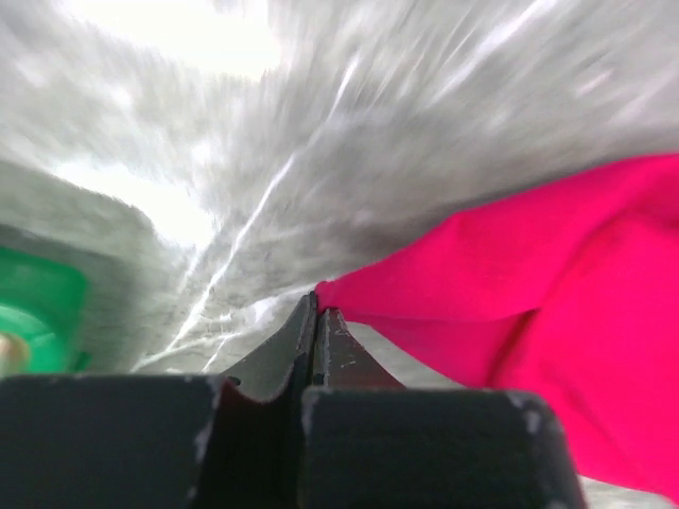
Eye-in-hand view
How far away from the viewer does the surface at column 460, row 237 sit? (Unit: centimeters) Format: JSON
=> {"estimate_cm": 19.2}
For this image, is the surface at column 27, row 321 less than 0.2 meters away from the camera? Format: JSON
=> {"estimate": true}
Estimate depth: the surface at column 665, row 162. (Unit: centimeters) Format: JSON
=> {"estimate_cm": 18.2}
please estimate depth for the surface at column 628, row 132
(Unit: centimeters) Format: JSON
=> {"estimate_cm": 19.9}
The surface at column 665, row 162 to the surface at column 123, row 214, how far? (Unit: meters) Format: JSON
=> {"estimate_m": 0.239}
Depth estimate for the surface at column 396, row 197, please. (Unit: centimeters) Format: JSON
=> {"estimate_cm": 19.4}
